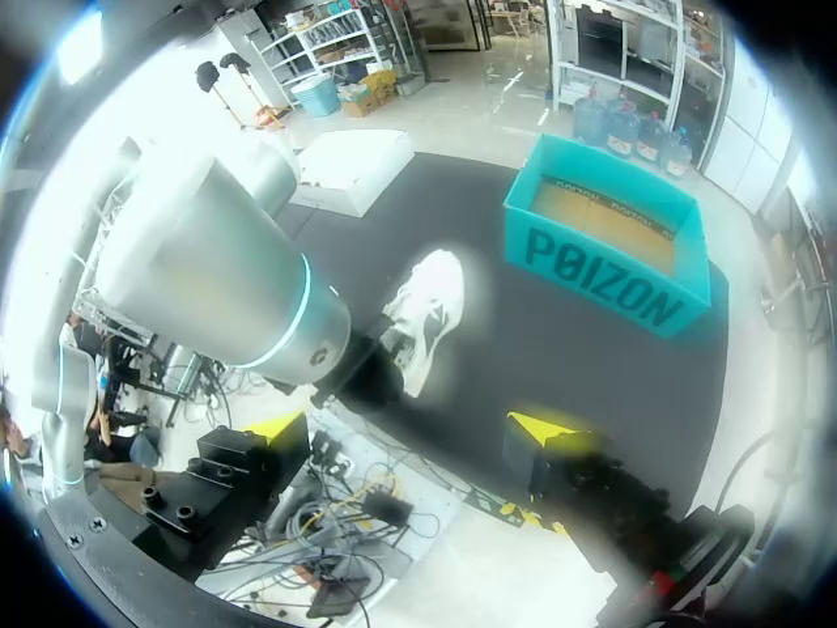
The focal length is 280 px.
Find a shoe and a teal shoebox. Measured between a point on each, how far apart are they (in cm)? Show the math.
Shoe: at (425, 308), depth ≈ 45.2 cm
Teal shoebox: at (597, 225), depth ≈ 49.9 cm
Offset in the image plane ≈ 44.7 cm
Depth offset = 49.9 - 45.2 = 4.7 cm
Total distance = sqrt(offset in the image plane^2 + depth offset^2) = sqrt(44.7^2 + 4.7^2) = 44.9 cm
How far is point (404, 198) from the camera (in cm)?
68.5
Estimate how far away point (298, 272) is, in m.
0.16
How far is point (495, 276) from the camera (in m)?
0.53
